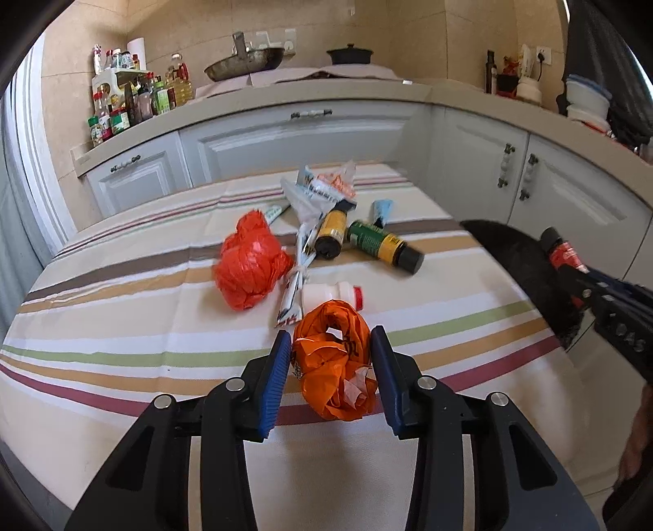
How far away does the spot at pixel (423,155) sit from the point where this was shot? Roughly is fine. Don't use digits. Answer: seventy-eight centimetres
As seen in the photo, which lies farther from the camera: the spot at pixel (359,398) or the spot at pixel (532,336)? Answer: the spot at pixel (532,336)
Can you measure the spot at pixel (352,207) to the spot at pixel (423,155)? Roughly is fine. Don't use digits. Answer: sixty-seven centimetres
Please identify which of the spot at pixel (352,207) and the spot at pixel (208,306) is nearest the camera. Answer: the spot at pixel (208,306)
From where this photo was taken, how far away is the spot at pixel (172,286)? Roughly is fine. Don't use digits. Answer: twenty centimetres
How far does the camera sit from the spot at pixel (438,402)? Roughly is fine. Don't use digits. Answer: six centimetres
